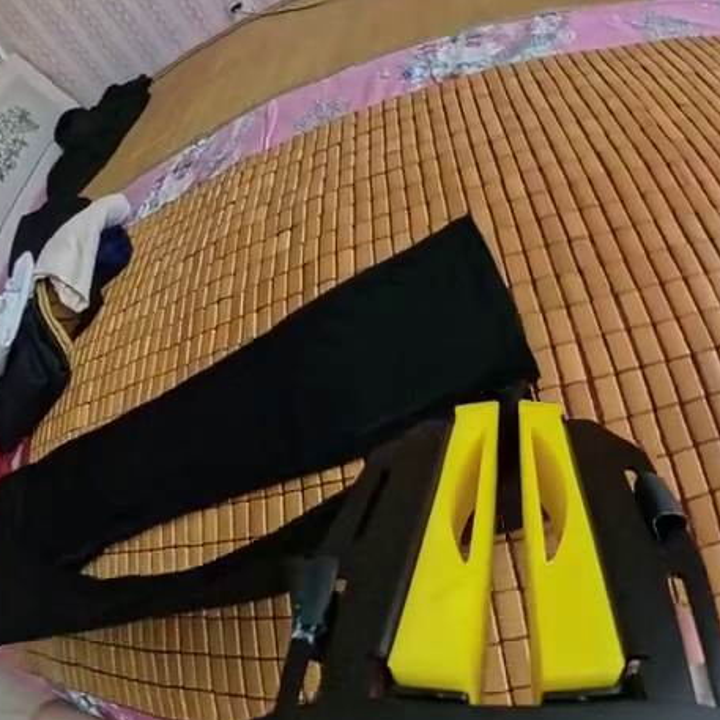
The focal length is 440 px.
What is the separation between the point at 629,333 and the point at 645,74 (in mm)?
449

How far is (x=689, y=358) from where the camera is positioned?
307 millimetres

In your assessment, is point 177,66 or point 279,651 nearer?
point 279,651

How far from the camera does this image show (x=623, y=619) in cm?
5.2

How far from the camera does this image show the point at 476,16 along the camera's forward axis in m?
0.734

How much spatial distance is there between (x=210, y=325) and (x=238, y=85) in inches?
29.88

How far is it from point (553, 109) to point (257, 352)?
496 millimetres

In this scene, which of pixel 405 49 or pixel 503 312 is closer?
pixel 503 312

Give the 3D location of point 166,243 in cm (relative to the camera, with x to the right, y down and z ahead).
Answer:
(-36.0, -21.0, 78.5)

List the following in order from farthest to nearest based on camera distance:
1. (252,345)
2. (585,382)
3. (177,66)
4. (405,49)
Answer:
(177,66) → (405,49) → (252,345) → (585,382)

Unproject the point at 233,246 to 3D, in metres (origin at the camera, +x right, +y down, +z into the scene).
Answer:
(-0.195, -0.169, 0.666)

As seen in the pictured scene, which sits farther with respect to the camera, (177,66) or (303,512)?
(177,66)

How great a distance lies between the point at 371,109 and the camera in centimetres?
68.6

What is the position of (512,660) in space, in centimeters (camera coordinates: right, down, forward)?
(10.5, 23.4, 27.8)

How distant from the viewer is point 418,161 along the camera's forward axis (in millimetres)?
570

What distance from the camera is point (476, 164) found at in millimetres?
520

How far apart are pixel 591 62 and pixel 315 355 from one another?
1.950ft

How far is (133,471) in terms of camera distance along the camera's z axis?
555 millimetres

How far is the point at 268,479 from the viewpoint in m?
0.453

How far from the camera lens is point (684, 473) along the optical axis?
27.4 cm

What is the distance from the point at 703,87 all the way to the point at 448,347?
532mm

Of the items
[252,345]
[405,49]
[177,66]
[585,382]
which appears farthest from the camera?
[177,66]

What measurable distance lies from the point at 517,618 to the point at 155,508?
1.434 feet
